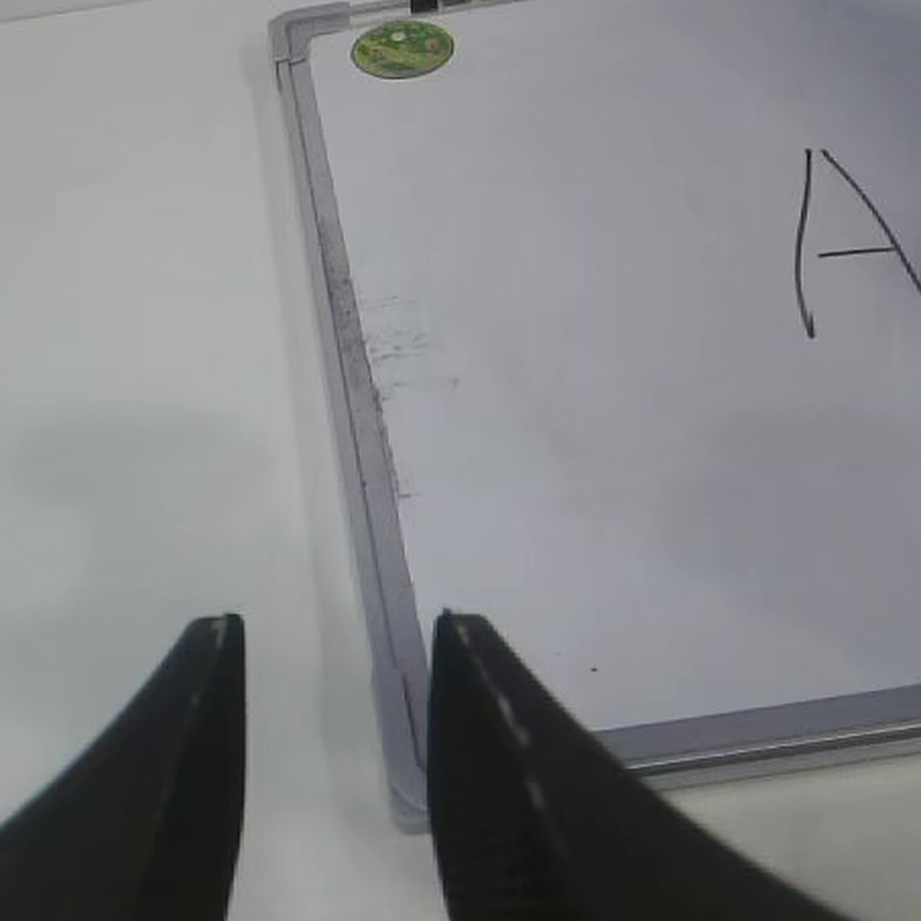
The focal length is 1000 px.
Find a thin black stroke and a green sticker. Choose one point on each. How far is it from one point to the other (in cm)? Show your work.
Thin black stroke: at (830, 157), depth: about 46.2 cm
Green sticker: at (401, 49), depth: about 55.6 cm
Difference in the image plane: about 20.7 cm
Depth difference = 55.6 - 46.2 = 9.4 cm
Distance = sqrt(difference in the image plane^2 + depth difference^2) = sqrt(20.7^2 + 9.4^2) = 22.7 cm
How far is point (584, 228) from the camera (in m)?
0.45
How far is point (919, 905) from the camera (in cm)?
27.2
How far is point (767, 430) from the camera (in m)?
0.37
